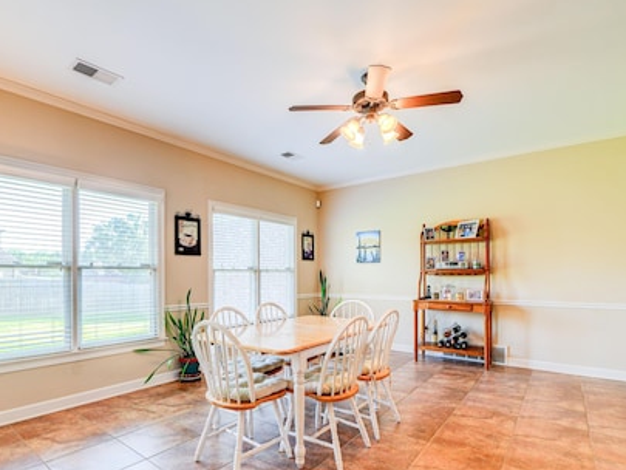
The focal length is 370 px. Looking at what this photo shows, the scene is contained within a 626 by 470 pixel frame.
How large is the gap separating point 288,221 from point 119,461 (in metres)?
4.21

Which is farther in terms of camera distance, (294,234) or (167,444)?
(294,234)

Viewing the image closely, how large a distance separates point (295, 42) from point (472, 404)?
3.40m

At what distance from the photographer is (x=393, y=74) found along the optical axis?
308 cm

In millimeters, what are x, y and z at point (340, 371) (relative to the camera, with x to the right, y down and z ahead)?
(173, 933, 2414)

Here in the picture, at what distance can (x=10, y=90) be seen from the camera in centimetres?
302

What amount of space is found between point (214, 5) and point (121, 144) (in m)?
2.11

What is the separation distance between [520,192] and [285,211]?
323cm

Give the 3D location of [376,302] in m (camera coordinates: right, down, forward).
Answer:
(0.99, 1.14, 6.04)

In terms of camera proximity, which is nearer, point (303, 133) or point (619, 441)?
point (619, 441)

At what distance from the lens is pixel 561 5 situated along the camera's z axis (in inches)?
95.4

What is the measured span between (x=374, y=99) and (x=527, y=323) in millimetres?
3718

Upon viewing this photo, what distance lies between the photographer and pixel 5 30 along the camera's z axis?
2.40 m

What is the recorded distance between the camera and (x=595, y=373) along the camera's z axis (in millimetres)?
4437

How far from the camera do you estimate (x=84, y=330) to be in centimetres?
328

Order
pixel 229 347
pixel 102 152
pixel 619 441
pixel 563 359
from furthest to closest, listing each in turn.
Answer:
pixel 563 359
pixel 102 152
pixel 619 441
pixel 229 347

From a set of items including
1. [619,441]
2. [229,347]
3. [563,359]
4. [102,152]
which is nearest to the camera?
[229,347]

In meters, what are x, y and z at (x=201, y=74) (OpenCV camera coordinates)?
(-0.90, -1.24, 2.99)

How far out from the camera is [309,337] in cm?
257

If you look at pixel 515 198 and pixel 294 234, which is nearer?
pixel 515 198

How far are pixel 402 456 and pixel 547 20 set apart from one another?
2.93 m

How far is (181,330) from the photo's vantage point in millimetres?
4053

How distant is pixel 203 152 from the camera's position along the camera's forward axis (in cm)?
461
